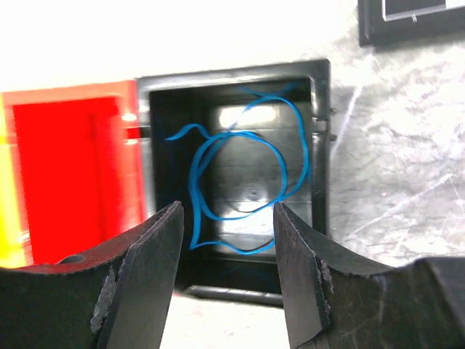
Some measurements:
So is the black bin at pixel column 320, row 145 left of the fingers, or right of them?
right
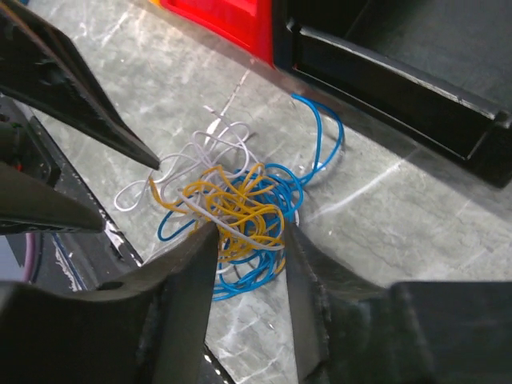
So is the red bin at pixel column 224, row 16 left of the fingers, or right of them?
left
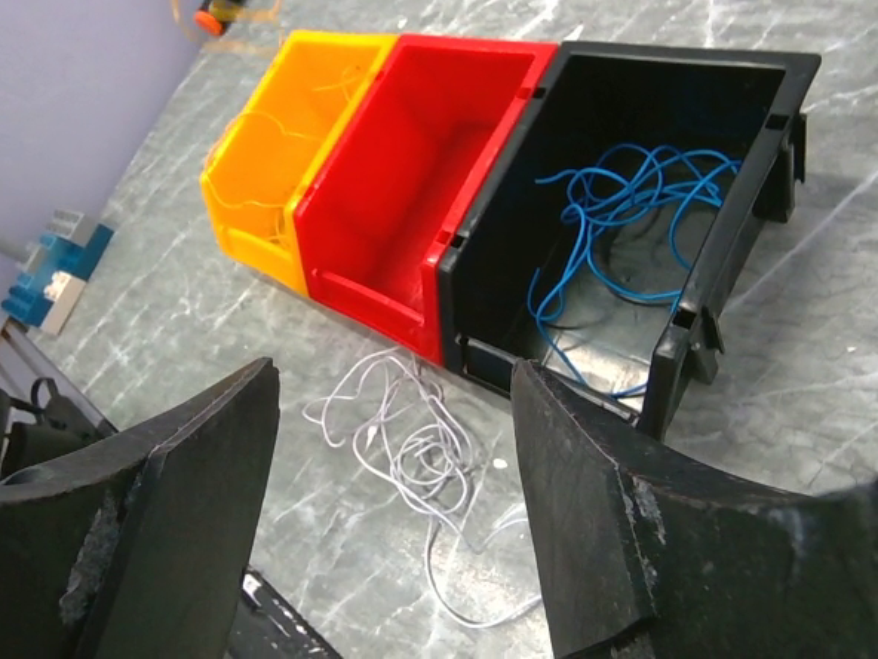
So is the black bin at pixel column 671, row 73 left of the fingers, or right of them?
right
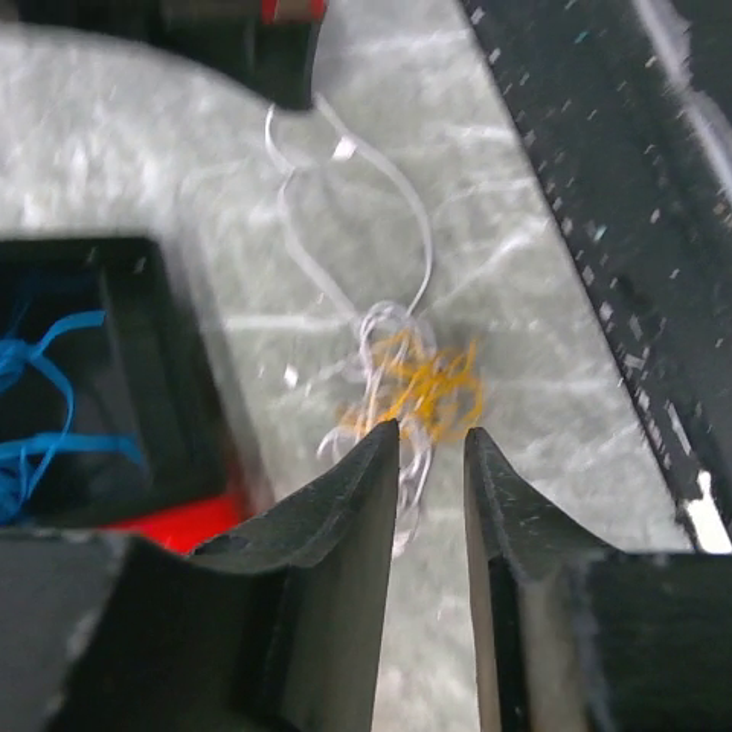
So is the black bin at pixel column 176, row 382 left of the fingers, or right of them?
left
